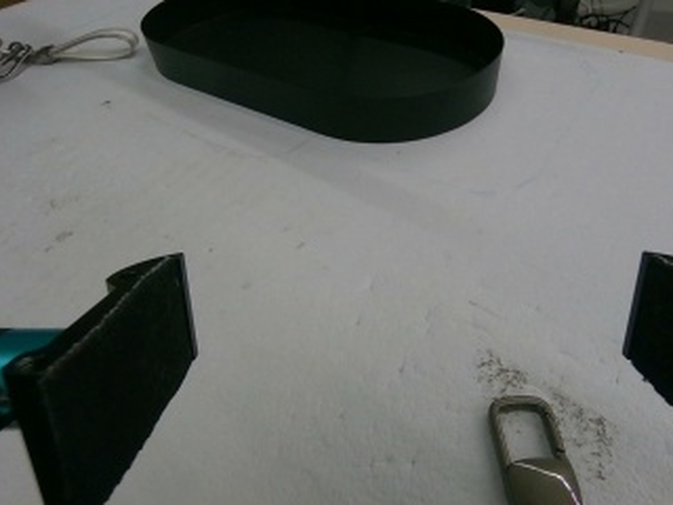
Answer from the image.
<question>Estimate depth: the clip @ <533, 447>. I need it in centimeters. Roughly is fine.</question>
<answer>Approximately 15 cm.</answer>
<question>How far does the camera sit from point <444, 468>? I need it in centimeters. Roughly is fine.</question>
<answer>14 cm, roughly.</answer>
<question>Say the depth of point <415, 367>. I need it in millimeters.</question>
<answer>I'd say 171 mm.</answer>
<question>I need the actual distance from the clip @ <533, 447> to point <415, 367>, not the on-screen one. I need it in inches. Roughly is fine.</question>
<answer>Looks like 2 in.</answer>
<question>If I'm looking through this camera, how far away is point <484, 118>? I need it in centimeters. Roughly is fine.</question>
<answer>Point <484, 118> sits about 28 cm away.</answer>
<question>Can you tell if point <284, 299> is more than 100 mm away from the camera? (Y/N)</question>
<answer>Y</answer>
